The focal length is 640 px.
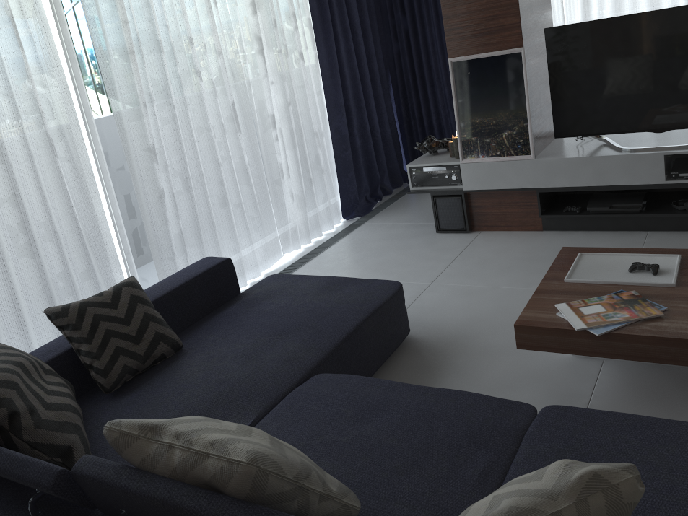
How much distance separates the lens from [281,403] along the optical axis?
2236 mm

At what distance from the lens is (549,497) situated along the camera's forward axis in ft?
3.82

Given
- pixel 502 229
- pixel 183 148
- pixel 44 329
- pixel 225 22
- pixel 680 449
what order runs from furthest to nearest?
1. pixel 502 229
2. pixel 225 22
3. pixel 183 148
4. pixel 44 329
5. pixel 680 449

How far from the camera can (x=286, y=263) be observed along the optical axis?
456cm

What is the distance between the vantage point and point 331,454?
1882 millimetres

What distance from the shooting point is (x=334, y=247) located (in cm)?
471

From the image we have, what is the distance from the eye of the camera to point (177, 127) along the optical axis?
12.0 feet

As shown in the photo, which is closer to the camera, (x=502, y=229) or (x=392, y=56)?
(x=502, y=229)

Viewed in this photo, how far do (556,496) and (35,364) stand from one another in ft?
5.60

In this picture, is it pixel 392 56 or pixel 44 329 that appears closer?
pixel 44 329

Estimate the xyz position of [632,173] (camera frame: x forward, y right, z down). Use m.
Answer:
(3.76, 1.71, -0.50)

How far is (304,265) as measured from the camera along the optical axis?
14.6ft

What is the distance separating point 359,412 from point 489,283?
5.71 feet

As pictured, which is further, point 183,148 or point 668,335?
point 183,148

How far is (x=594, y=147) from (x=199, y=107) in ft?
8.21

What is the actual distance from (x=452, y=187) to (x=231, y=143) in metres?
1.55

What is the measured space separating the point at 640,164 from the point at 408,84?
2.62 m

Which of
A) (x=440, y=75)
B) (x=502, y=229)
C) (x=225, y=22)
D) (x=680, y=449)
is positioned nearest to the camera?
(x=680, y=449)

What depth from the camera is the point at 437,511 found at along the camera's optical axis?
1.62 m

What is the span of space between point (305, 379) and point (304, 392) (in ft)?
0.41

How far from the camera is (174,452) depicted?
1.44m

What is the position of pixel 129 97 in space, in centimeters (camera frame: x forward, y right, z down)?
(342, -117, -87)

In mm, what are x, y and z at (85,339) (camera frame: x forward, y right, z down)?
(2459, -983, 308)
